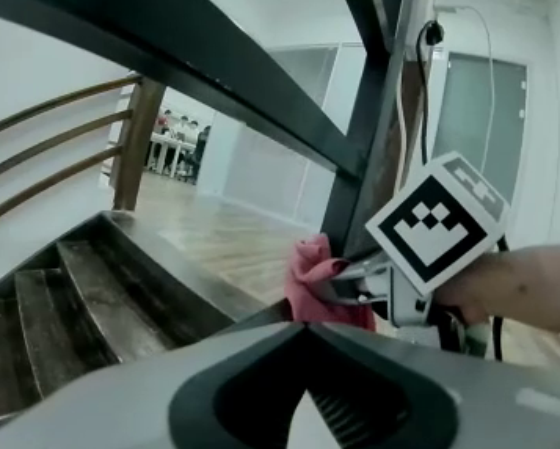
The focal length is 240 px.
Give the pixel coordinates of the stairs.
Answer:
(43, 327)

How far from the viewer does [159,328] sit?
2.370 ft

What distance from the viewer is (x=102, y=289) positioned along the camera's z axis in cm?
80.4

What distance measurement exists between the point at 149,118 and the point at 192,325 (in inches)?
46.01

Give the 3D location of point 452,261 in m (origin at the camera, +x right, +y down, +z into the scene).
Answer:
(0.107, 0.025, 0.126)

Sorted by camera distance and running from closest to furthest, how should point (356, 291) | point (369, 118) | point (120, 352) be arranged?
point (356, 291), point (369, 118), point (120, 352)

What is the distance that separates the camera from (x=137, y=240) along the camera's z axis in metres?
0.94

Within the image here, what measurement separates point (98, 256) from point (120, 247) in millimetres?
138

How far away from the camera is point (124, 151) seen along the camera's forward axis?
47.86 inches

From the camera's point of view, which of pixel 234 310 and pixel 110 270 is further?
pixel 110 270

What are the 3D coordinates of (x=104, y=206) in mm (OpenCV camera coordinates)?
(-1045, -94, 1258)

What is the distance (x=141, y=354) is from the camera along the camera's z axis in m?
0.59

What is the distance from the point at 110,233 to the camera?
1.09 m

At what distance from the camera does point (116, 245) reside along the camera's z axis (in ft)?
3.44

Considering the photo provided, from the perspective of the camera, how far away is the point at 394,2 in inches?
10.10

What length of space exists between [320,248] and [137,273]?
951mm

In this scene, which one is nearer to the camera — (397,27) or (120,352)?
(397,27)

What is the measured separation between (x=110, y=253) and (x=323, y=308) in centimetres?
120.7
